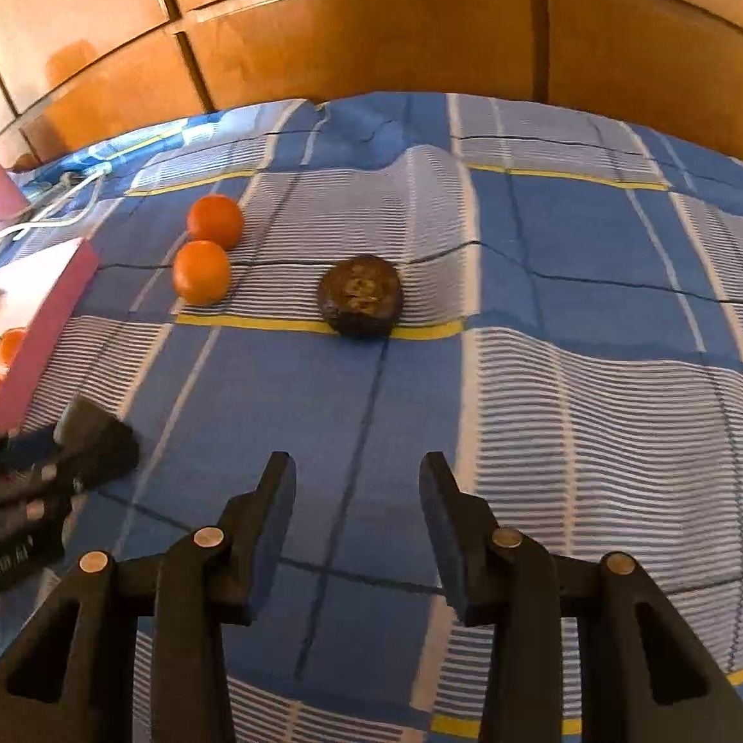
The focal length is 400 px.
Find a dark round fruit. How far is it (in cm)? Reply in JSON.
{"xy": [361, 293], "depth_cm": 17.4}
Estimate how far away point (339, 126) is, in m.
0.314
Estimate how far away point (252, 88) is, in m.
0.375
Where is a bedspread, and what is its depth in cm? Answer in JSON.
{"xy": [622, 422], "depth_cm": 13.4}
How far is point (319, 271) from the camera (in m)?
0.219
